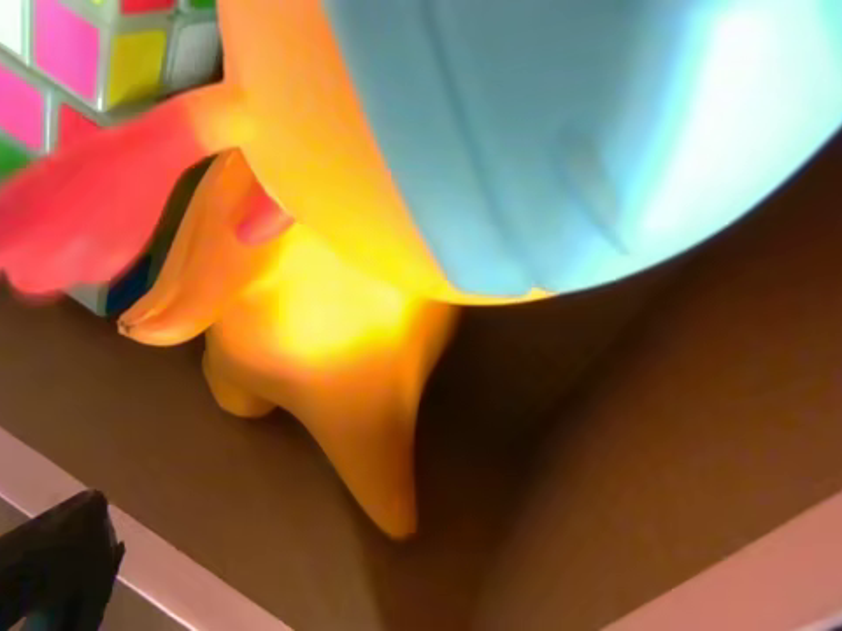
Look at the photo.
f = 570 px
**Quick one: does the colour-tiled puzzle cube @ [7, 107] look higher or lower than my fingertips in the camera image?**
The colour-tiled puzzle cube @ [7, 107] is higher in the camera image.

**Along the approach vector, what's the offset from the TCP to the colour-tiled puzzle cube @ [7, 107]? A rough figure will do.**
Still 6 centimeters.

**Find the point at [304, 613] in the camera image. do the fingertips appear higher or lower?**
The fingertips are higher in the camera image.

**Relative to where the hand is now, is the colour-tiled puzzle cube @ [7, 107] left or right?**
My answer: left.

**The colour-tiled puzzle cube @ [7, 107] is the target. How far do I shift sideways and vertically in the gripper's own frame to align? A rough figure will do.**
It's 8 centimeters left and 6 centimeters up in the gripper's frame.

